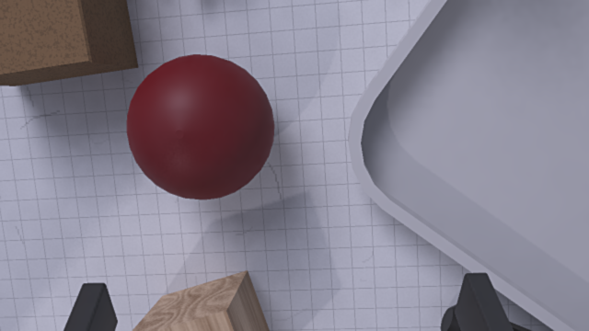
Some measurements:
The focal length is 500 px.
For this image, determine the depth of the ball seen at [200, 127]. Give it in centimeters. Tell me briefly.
The distance between the lens and the ball seen at [200, 127] is 17.0 centimeters.
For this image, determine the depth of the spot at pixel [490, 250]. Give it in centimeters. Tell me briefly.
The distance between the lens and the spot at pixel [490, 250] is 22.0 centimeters.
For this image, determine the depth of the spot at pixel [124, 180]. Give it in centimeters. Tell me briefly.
The distance between the lens and the spot at pixel [124, 180] is 23.4 centimeters.
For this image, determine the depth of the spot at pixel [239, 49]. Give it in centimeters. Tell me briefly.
The distance between the lens and the spot at pixel [239, 49] is 22.0 centimeters.
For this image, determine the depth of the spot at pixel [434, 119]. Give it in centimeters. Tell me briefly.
The distance between the lens and the spot at pixel [434, 119] is 21.4 centimeters.
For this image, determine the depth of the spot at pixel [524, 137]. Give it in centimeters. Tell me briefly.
The distance between the lens and the spot at pixel [524, 137] is 21.2 centimeters.
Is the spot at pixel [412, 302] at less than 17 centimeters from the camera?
No
